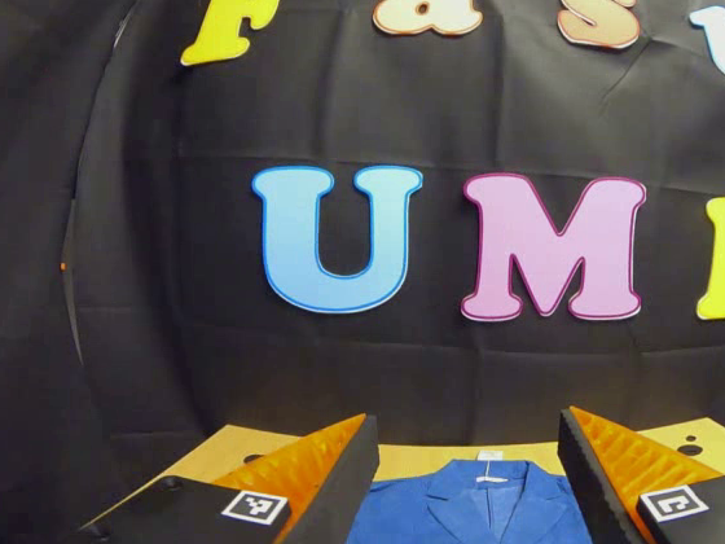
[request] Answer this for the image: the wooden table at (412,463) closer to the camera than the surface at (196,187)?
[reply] yes
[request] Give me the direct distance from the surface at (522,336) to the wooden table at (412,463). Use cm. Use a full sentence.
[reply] Taking depth into account, the surface at (522,336) and the wooden table at (412,463) are 37 cm apart.
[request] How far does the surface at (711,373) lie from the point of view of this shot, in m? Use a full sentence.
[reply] In camera coordinates, the surface at (711,373) has a depth of 0.65 m.
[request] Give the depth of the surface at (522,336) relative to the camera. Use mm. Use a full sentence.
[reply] From where the picture was taken, the surface at (522,336) is about 747 mm away.
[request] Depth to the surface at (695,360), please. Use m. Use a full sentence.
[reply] The surface at (695,360) is at a depth of 0.66 m.
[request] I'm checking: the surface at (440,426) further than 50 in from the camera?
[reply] no
